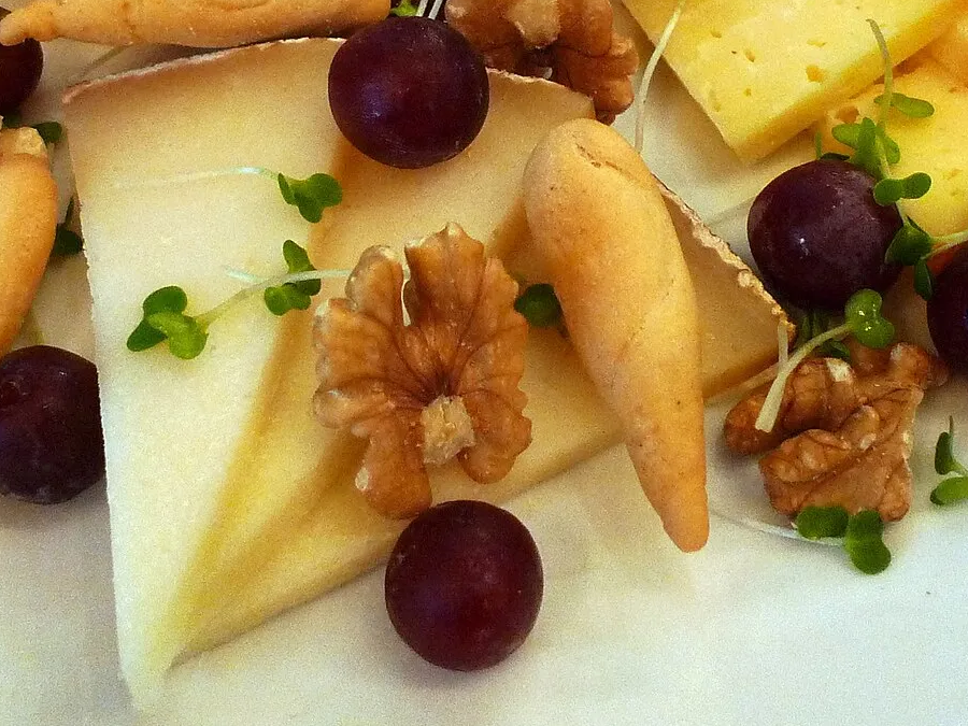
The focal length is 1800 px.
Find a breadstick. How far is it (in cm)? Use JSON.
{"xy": [626, 308], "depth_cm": 21.3}
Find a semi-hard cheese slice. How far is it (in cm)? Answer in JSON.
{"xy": [188, 253], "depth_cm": 22.8}
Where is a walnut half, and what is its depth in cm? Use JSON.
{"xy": [424, 367], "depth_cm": 21.1}
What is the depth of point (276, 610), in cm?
21.0
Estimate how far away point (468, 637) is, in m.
0.200
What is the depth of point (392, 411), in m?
0.208
